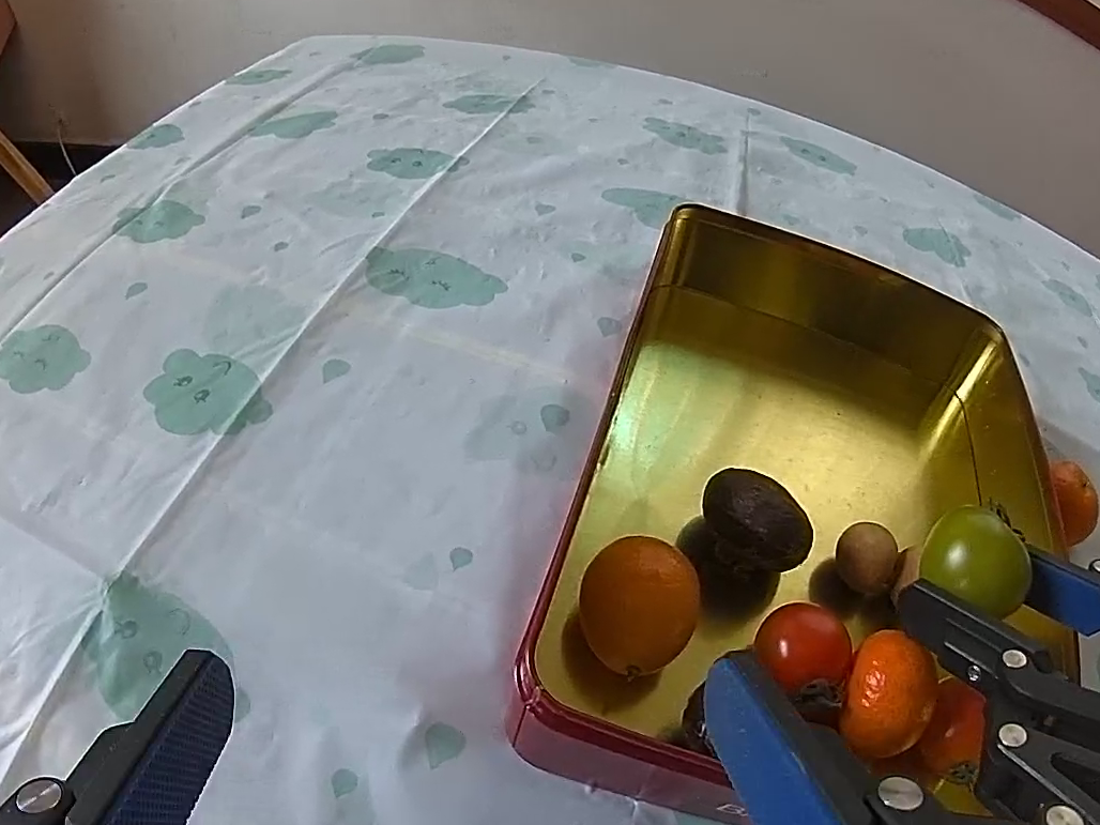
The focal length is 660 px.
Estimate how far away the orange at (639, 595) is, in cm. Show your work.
Real size ≈ 3.9 cm
Endpoints: (639, 536), (639, 675)
Apparent size = 675 - 536 = 139 px
Distance = focal length × real size / apparent size = 660 × 3.9 / 139 = 18.5 cm
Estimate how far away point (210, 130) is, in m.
0.429
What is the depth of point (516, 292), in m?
0.300
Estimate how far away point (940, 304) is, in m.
0.243
